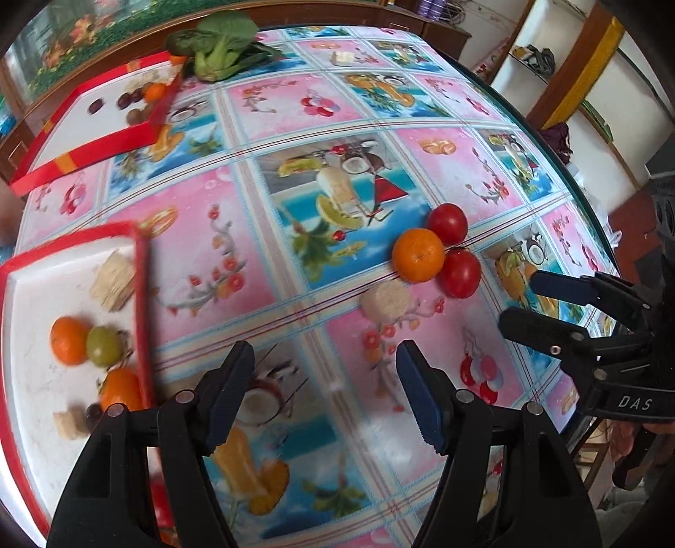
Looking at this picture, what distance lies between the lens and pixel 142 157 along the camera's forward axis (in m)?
0.194

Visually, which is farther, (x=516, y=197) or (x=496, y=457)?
(x=516, y=197)

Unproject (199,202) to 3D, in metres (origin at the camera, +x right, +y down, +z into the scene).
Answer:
(-0.097, -0.058, 0.181)

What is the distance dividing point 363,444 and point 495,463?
0.113m

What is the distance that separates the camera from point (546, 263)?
20.4 cm

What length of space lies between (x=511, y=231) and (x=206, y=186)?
0.287 metres

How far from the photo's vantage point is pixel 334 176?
0.203 meters

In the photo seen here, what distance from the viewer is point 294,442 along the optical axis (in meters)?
0.131

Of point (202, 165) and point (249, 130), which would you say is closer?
point (202, 165)

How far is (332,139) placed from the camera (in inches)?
8.62

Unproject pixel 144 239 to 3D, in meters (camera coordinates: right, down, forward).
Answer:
(-0.127, -0.026, 0.151)

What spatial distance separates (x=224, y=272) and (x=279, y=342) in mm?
59

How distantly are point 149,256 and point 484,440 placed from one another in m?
0.214

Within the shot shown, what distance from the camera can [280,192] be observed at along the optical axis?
19.1 cm

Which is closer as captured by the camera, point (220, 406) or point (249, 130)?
point (220, 406)

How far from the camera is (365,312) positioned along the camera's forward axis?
0.161 meters

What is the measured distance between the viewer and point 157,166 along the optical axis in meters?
0.191

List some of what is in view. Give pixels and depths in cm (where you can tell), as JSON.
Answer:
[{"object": "red-rimmed white tray", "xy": [141, 270], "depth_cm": 13.7}, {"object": "green leafy vegetable", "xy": [222, 49]}, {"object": "pale beige chunk", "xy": [386, 300], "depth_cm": 14.1}]
